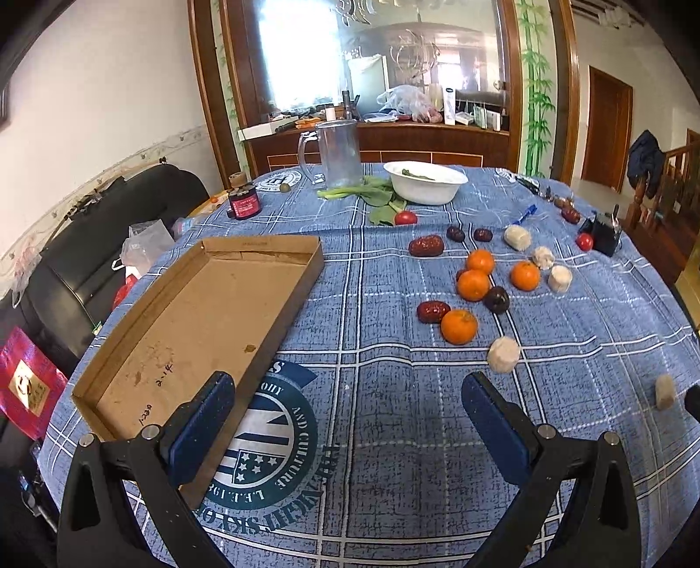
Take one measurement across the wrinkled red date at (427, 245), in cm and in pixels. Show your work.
True size ~ 4.5 cm
Opposite edges: (408, 246), (444, 245)
Apparent size = sqrt((444 - 408)**2 + (246 - 245)**2) = 36 px
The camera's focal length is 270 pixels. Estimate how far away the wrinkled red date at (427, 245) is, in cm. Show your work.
Distance from the camera = focal length * true size / apparent size = 270 * 4.5 / 36 = 33.8 cm
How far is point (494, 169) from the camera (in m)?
0.56
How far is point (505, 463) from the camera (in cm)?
6.2
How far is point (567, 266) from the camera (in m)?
0.28
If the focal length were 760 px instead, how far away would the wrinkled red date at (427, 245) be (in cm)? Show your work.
Distance from the camera = focal length * true size / apparent size = 760 * 4.5 / 36 = 95.0 cm
